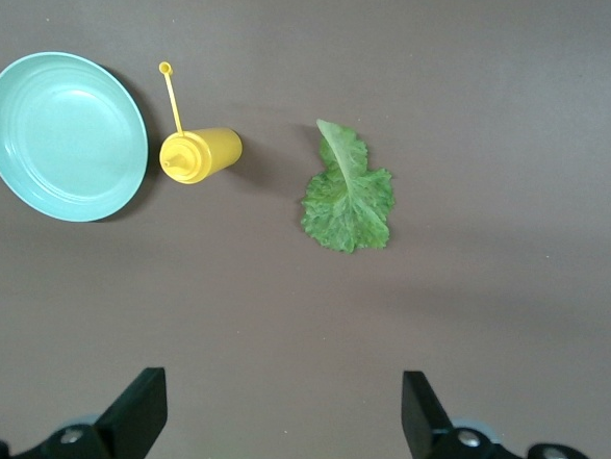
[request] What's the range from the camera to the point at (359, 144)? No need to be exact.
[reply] 475 millimetres.
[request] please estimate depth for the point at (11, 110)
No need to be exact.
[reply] 495 millimetres.
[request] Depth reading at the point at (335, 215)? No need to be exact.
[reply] 495 millimetres.
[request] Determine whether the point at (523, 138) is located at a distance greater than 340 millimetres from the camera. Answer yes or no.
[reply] Yes.
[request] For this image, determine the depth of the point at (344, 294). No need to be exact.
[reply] 542 millimetres.
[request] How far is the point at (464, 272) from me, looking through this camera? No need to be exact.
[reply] 523 millimetres.
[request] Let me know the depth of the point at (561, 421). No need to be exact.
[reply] 572 millimetres.
